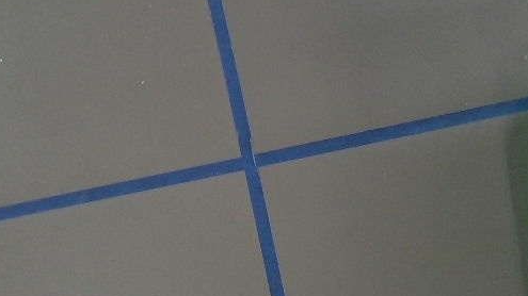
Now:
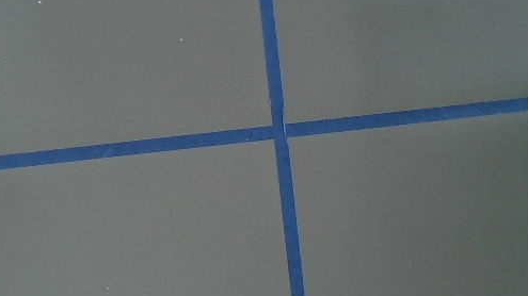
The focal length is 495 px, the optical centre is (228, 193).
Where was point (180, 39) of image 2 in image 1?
[143, 82]
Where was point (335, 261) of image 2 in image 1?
[317, 285]
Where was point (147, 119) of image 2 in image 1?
[119, 163]
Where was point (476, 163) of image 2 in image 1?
[449, 174]
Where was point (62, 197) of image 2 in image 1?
[44, 247]
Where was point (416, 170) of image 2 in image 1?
[389, 187]
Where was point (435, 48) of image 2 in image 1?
[397, 63]
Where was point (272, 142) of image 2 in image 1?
[243, 173]
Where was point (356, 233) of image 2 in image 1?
[336, 255]
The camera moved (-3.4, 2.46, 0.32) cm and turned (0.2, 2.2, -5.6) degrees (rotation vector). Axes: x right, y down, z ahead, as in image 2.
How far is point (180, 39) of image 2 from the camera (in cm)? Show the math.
Match in image 1: (143, 82)
Lens distortion: small
With the camera's turn undone = (143, 82) rotated by (-0.2, -2.2, 5.6) degrees = (135, 74)
Parallax in x = 135 - 180 = -45 px
Pixels from centre = 135 - 228 = -93 px
Depth = (focal length × move right - pixels from centre × move ahead) / parallax = (495 × (-3.4) - (-93) × 0.32) / (-45) = (-1683 - (-29.76)) / (-45) = -1653.24 / (-45) = 36.7 cm
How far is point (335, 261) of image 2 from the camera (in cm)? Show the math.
Match in image 1: (317, 285)
Lens distortion: small
With the camera's turn undone = (317, 285) rotated by (-0.2, -2.2, 5.6) degrees = (288, 294)
Parallax in x = 288 - 335 = -47 px
Pixels from centre = 288 - 228 = 60 px
Depth = (focal length × move right - pixels from centre × move ahead) / parallax = (495 × (-3.4) - 60 × 0.32) / (-47) = (-1683 - 19.2) / (-47) = -1702.2 / (-47) = 36.2 cm
